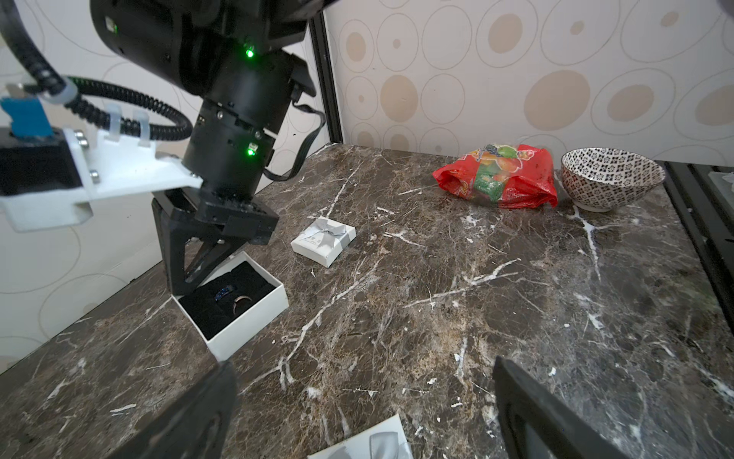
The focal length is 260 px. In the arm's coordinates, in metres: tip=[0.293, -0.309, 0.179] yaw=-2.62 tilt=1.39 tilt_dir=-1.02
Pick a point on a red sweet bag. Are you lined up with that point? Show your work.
Red sweet bag: pixel (496, 178)
Spot straight below the gripper: below the image
Offset right in the image ≈ 0.201 m
Offset up in the image ≈ 0.336 m
Image right, in the arm's axes = (cos(yaw), sin(yaw)) = (cos(-2.62), sin(-2.62)) = (-0.867, -0.498)
Image up, in the arm's axes = (-sin(yaw), cos(yaw)) = (0.498, -0.867)
Move = offset right × image right + offset up × image up = 0.201 × (-0.867, -0.498) + 0.336 × (0.498, -0.867) = (-0.007, -0.391) m
New position = tip + move = (0.293, -0.309) + (-0.007, -0.391) = (0.286, -0.700) m
Distance to move = √((-0.007)² + (-0.391)²) = 0.391 m
Lined up (within 0.02 m)? 0.391 ≥ 0.02, so no
